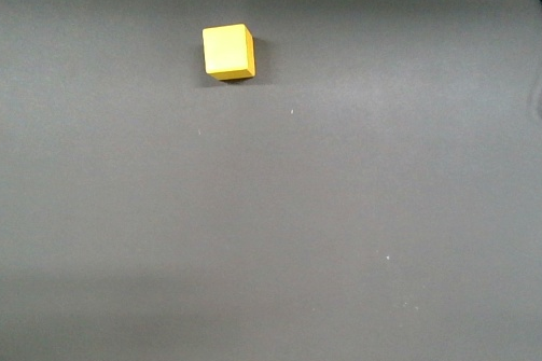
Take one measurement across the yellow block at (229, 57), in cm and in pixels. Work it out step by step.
Actual size ≈ 5.7 cm
Endpoints: (226, 26), (231, 78)
Apparent size = √((231 - 226)² + (78 - 26)²) = 52 px
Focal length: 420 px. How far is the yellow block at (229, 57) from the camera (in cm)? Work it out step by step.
Distance = focal length × actual size / apparent size = 420 × 5.7 / 52 = 46.0 cm
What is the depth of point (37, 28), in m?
0.520
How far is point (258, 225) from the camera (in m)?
0.562
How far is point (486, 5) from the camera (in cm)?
50.8
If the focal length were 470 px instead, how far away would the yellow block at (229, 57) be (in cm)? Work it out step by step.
Distance = focal length × actual size / apparent size = 470 × 5.7 / 52 = 51.5 cm
